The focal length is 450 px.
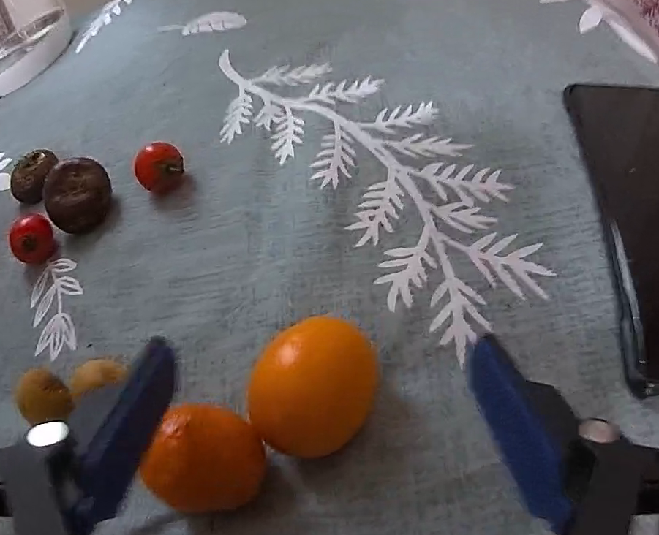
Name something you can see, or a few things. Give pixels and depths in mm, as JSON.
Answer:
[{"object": "oval orange", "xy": [312, 385], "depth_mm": 124}, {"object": "round orange", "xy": [202, 458], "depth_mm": 115}]

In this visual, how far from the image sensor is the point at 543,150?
192 millimetres

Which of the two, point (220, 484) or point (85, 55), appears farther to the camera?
point (85, 55)

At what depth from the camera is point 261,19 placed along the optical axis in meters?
0.326

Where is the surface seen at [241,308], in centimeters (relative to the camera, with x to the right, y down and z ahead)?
(-3.5, 1.7, 17.9)

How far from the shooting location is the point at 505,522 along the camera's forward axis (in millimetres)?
112

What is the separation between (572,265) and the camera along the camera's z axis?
0.157 metres

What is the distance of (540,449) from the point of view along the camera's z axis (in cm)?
7.4

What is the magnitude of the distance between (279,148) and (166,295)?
9.6 centimetres

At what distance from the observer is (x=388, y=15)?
0.293 meters

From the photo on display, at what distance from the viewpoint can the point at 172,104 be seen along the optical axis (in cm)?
27.9

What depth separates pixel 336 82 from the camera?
0.824 feet

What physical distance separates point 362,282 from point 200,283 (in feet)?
0.231

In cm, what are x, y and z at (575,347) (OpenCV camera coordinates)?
(8.5, 3.0, 13.9)

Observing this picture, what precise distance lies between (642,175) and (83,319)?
265 mm

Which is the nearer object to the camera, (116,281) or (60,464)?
(60,464)

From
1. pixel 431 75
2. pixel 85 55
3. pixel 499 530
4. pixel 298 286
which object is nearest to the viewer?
pixel 499 530

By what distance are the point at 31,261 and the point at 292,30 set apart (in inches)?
9.56
